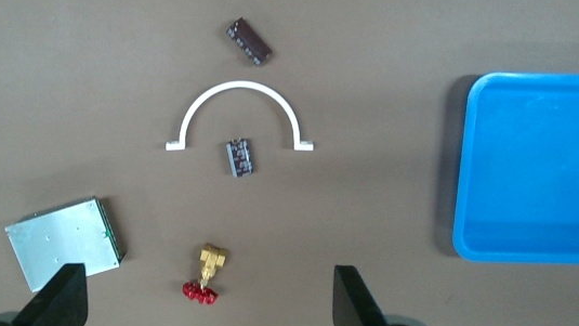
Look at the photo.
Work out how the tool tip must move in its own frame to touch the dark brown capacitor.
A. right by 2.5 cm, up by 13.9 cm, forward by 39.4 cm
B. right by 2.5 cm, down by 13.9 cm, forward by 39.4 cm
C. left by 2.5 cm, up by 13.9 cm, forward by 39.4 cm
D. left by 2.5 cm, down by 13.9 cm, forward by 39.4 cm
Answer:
A
